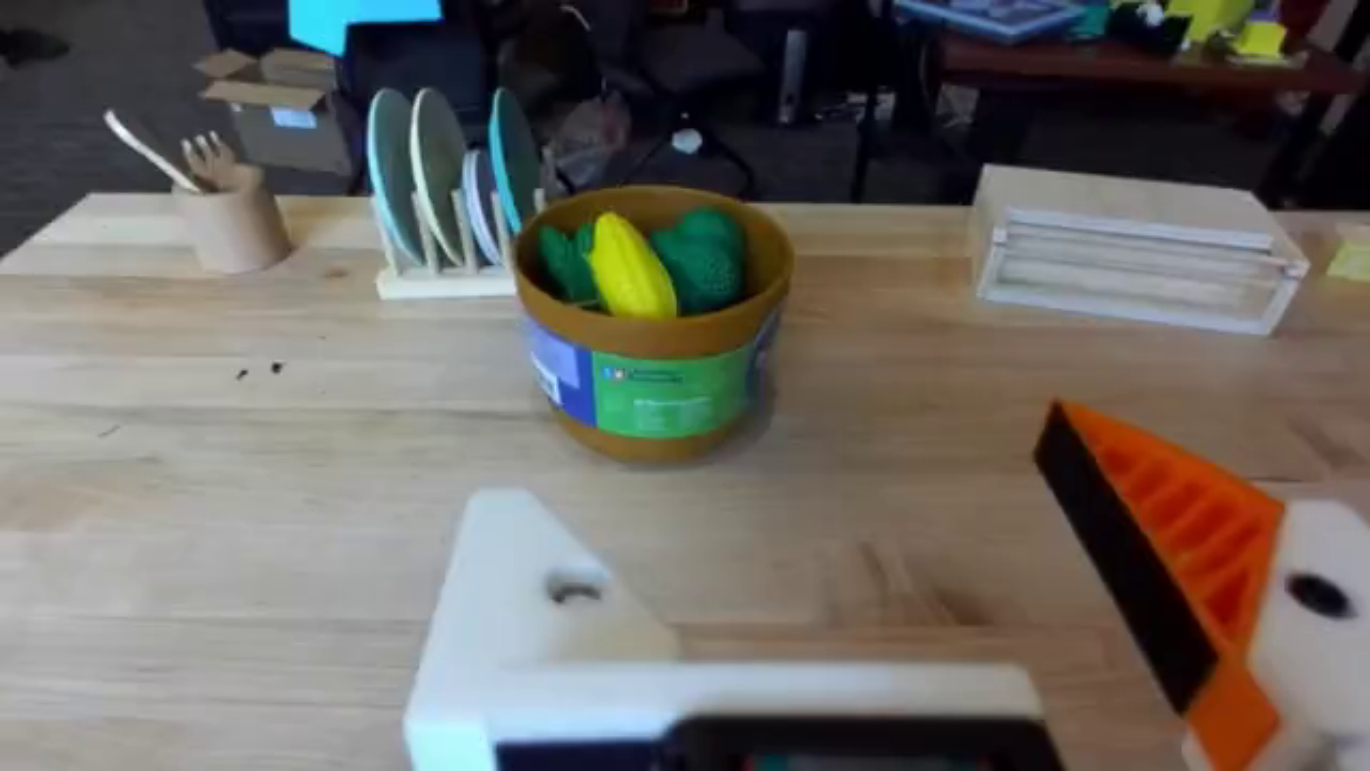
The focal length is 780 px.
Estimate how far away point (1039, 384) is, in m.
0.464
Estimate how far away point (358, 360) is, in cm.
47.5
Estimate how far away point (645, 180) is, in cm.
277.1
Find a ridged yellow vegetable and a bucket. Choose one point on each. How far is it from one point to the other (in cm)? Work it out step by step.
Ridged yellow vegetable: at (634, 288), depth ≈ 36.5 cm
Bucket: at (649, 382), depth ≈ 35.8 cm
Gap in the image plane ≈ 4.5 cm
Depth gap = 36.5 - 35.8 = 0.7 cm
Straight-line distance = sqrt(gap in the image plane^2 + depth gap^2) = sqrt(4.5^2 + 0.7^2) = 4.6 cm
